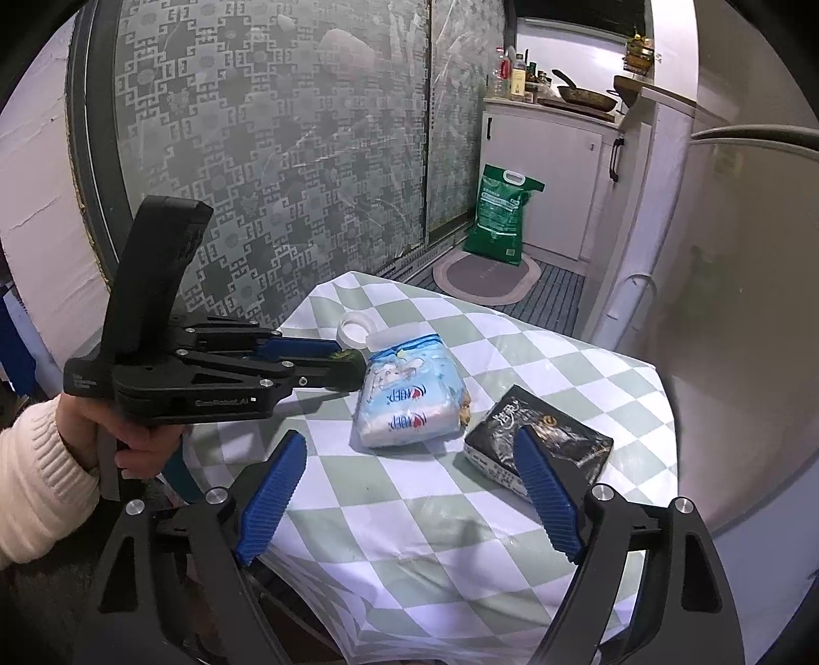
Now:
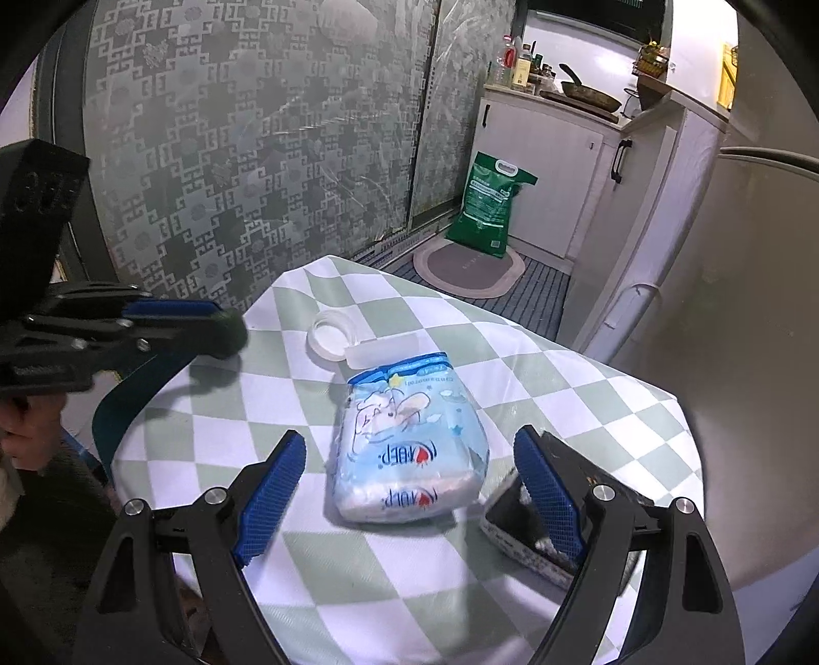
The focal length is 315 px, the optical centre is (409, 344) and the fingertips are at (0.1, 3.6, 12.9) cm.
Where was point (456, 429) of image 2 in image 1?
[440, 376]
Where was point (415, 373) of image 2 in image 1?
[415, 347]
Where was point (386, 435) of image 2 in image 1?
[393, 384]
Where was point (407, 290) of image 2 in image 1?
[414, 293]
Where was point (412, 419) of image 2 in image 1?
[410, 374]
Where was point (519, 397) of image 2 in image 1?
[501, 367]
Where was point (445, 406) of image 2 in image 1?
[433, 364]
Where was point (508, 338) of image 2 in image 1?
[493, 324]
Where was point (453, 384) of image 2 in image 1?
[440, 351]
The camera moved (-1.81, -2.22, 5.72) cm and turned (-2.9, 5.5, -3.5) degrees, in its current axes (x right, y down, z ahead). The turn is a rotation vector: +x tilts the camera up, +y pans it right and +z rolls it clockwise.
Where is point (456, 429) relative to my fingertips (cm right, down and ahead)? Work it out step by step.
Same point in image 1: (440, 376)
Lens distortion: small
Corrected for the turn = (440, 376) rotated by (2.9, -5.5, 3.5) degrees = (408, 361)
Parallax in y = 361 - 429 = -68 px
Pixels from centre = 361 - 344 = 17 px
Depth = (focal length × move down - pixels from centre × move ahead) / parallax = (315 × (-2.22) - 17 × 5.72) / (-68) = (-699.3 - 97.24) / (-68) = -796.54 / (-68) = 11.7 cm
Right of the camera = (x - centre x) × depth / focal length = (456 - 409) × 11.7 / 315 = 1.7 cm
Down from the camera = (y - centre y) × depth / focal length = (429 - 344) × 11.7 / 315 = 3.2 cm
Offset = (right, down, depth) - fingertips = (1.7, 3.2, 11.7) - (0.1, 3.6, 12.9) = (1.6, -0.4, -1.2) cm
Between the fingers? yes
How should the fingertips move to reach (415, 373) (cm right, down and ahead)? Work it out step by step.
Same point in image 1: (415, 347)
Lens distortion: small
Corrected for the turn = (415, 347) rotated by (2.9, -5.5, 3.5) degrees = (385, 330)
Parallax in y = 330 - 373 = -43 px
Pixels from centre = 330 - 344 = -14 px
Depth = (focal length × move down - pixels from centre × move ahead) / parallax = (315 × (-2.22) - (-14) × 5.72) / (-43) = (-699.3 - (-80.08)) / (-43) = -619.22 / (-43) = 14.4 cm
Right of the camera = (x - centre x) × depth / focal length = (415 - 409) × 14.4 / 315 = 0.3 cm
Down from the camera = (y - centre y) × depth / focal length = (373 - 344) × 14.4 / 315 = 1.3 cm
Offset = (right, down, depth) - fingertips = (0.3, 1.3, 14.4) - (0.1, 3.6, 12.9) = (0.2, -2.3, 1.5) cm
Between the fingers? no
